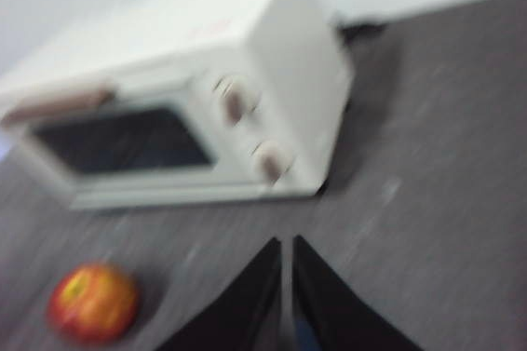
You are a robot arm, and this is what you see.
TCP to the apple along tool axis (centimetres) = 19.2
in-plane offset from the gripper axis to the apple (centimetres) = left: 16.8 / down: 18.6
